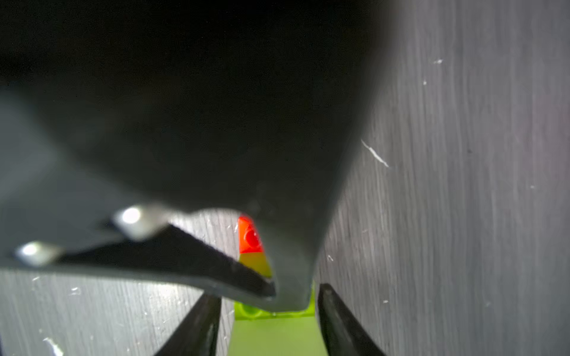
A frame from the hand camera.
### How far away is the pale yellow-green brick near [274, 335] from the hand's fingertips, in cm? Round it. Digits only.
3

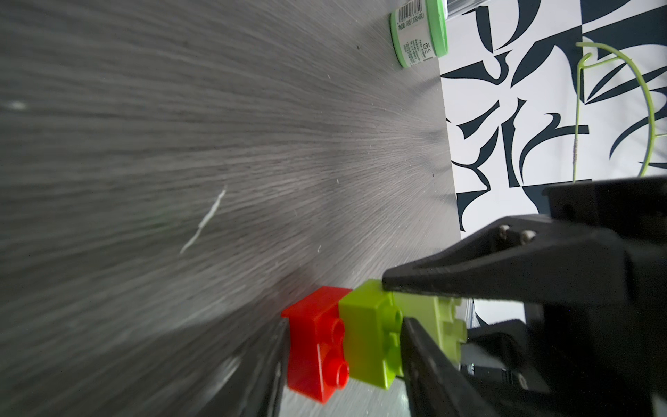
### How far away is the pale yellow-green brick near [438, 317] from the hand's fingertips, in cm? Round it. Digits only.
4

